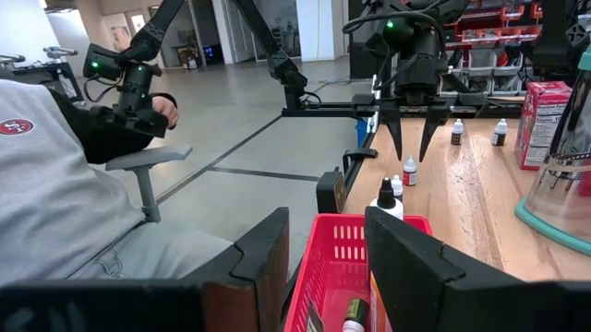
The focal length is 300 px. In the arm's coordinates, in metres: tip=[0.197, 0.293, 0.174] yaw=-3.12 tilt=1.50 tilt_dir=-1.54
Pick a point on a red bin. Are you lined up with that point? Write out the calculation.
Red bin: at (346, 254)
Spot straight below the gripper: below the image
Offset right in the image: about 0.016 m
Offset up in the image: about 0.165 m
Image right, in the arm's axes = (cos(yaw), sin(yaw)) = (cos(-3.12), sin(-3.12)) = (-1.000, -0.022)
Image up, in the arm's axes = (-sin(yaw), cos(yaw)) = (0.022, -1.000)
Move = offset right * image right + offset up * image up = 0.016 * (-1.000, -0.022) + 0.165 * (0.022, -1.000) = (-0.012, -0.165) m
Goal = tip + move = (0.197, 0.293) + (-0.012, -0.165) = (0.185, 0.128) m
Length of the move = sqrt((-0.012)^2 + (-0.165)^2) = 0.165 m
Lined up (within 0.02 m)? 0.165 >= 0.02, so no
